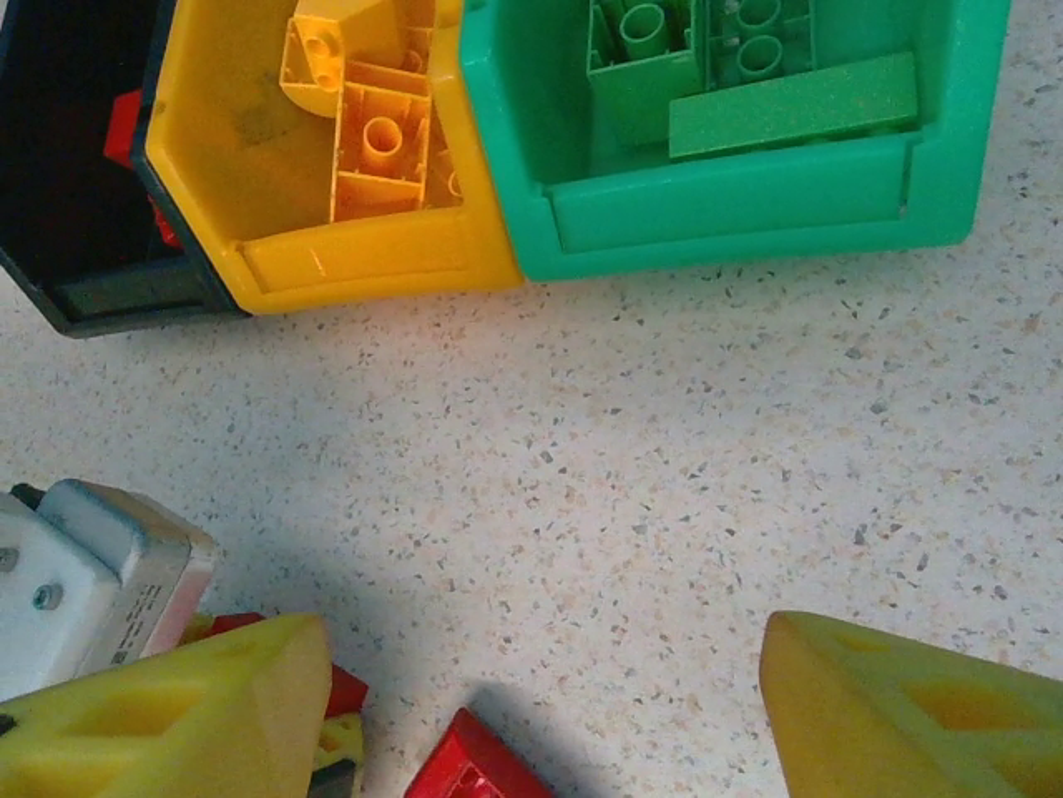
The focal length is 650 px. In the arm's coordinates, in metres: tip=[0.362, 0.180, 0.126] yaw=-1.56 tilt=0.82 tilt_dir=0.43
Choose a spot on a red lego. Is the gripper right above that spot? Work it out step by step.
Red lego: at (470, 763)
Going straight down, the gripper lands at: (696, 614)
Gap right in the picture: about -0.064 m
Gap up in the picture: about -0.042 m
Picture right, in the arm's axes = (cos(yaw), sin(yaw)) = (cos(-1.56), sin(-1.56)) = (0.011, -1.000)
Picture up, in the arm's axes = (-sin(yaw), cos(yaw)) = (1.000, 0.011)
Move = gap right * picture right + gap up * picture up = -0.064 * (0.011, -1.000) + (-0.042) * (1.000, 0.011) = (-0.043, 0.064) m
Goal = tip + move = (0.362, 0.180) + (-0.043, 0.064) = (0.319, 0.244) m
Length of the move = sqrt((-0.043)^2 + 0.064^2) = 0.077 m
Lined up (within 0.02 m)? 0.077 >= 0.02, so no
